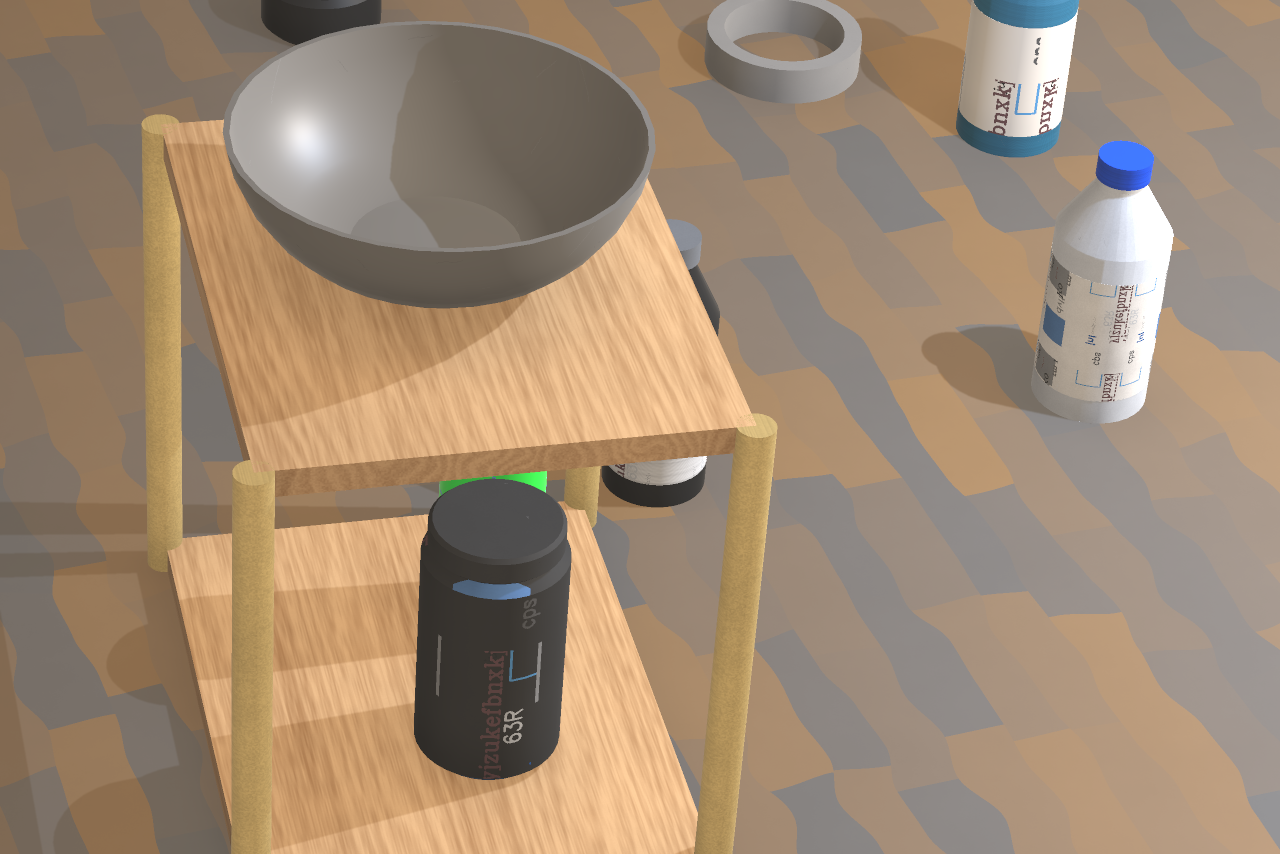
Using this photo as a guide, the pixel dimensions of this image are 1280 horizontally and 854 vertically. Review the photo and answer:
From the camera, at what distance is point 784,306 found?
224.7cm

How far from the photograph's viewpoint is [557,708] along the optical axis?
6.153ft

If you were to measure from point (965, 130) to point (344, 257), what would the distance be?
791 mm

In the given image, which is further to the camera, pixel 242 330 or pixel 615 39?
pixel 615 39

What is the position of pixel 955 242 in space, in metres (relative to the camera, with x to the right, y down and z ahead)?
(0.187, -0.110, 2.312)

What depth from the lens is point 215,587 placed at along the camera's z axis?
6.510 feet

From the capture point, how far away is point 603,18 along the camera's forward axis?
8.191ft

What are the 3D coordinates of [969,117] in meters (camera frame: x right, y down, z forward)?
(0.203, -0.190, 2.393)

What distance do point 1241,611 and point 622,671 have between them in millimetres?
339

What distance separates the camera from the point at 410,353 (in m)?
1.73

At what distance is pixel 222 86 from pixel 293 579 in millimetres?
505

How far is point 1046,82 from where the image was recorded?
2.37 metres

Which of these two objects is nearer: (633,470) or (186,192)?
(186,192)

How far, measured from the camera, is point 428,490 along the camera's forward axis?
208.4cm

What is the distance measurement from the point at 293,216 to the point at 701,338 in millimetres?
194

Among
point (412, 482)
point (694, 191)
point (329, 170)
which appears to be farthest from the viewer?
point (694, 191)

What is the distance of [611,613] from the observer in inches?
78.27
